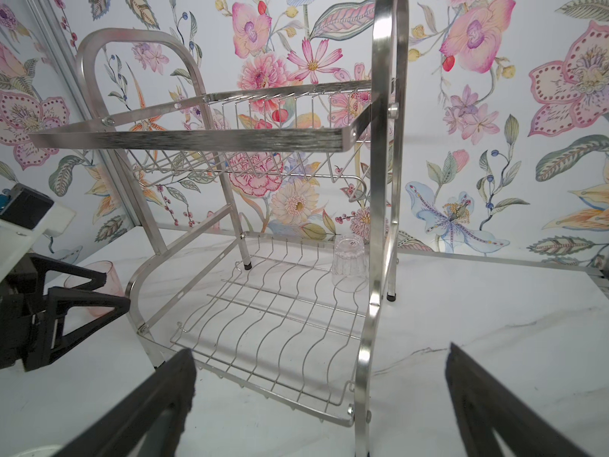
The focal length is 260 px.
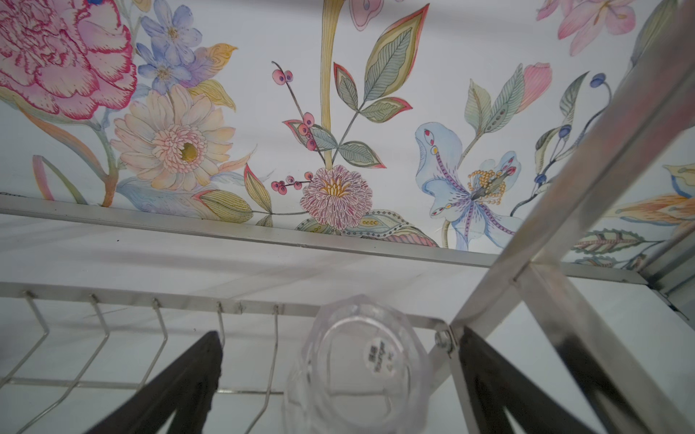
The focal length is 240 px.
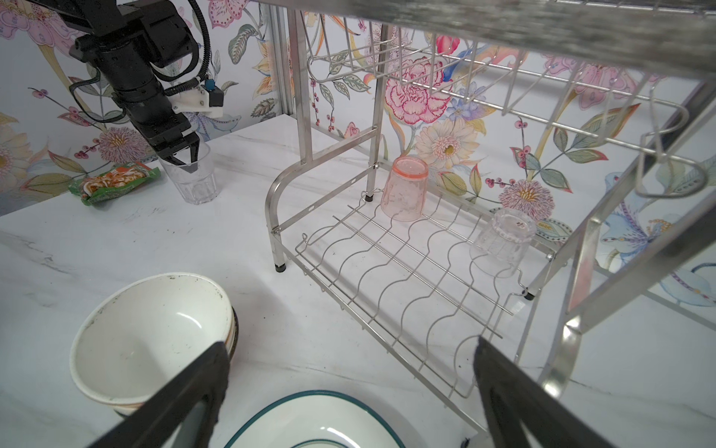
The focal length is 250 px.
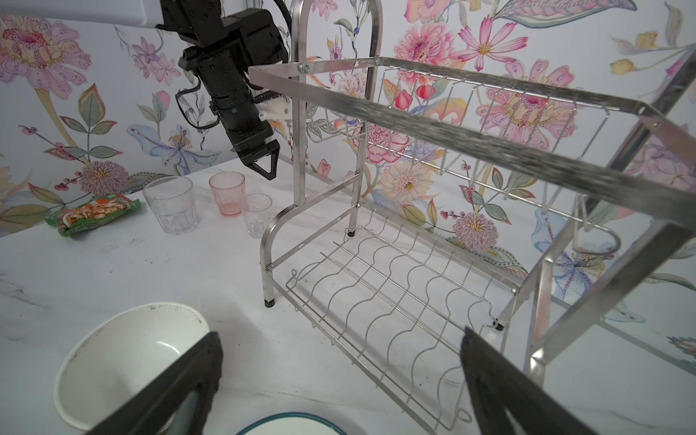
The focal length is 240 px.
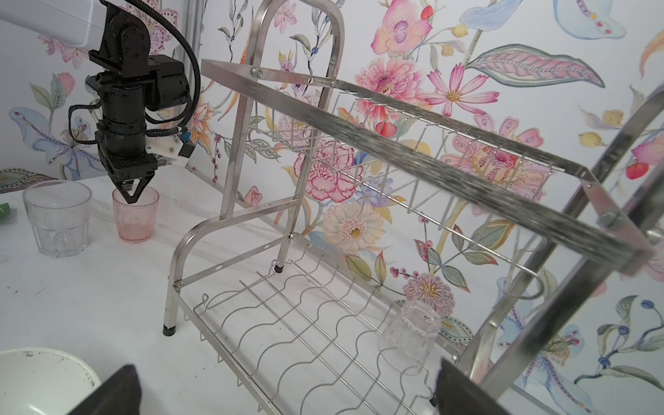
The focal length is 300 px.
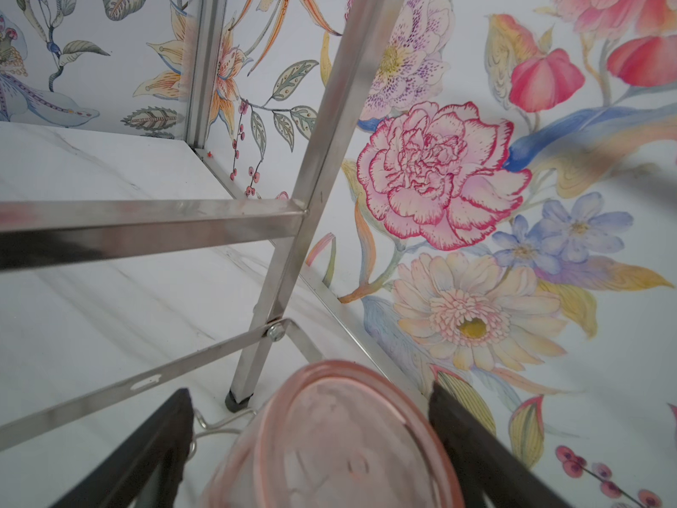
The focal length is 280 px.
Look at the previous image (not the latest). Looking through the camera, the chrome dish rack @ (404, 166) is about 172 mm away.
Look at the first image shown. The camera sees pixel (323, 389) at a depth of 352 mm.
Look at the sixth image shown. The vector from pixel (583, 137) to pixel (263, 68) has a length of 388 mm.
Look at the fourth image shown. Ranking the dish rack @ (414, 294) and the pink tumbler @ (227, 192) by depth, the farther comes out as the pink tumbler.
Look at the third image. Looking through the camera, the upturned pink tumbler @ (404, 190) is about 377 mm away.
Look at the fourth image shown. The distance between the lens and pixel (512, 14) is 396 mm.
